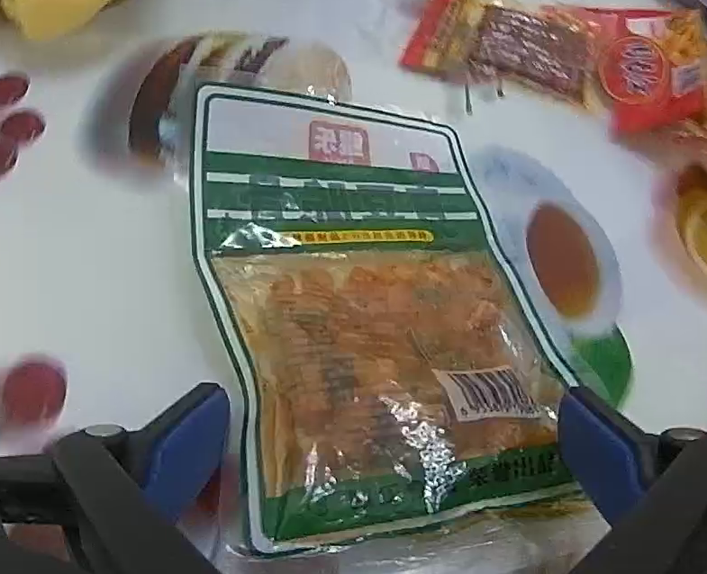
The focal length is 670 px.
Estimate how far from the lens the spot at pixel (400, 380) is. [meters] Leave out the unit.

0.154

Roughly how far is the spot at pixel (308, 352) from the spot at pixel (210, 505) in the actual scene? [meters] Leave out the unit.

0.042

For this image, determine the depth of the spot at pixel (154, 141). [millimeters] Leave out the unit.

227

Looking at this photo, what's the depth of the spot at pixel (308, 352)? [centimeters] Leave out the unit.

15.4

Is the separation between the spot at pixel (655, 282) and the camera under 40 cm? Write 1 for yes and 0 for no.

1

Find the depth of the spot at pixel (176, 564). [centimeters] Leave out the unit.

6.8

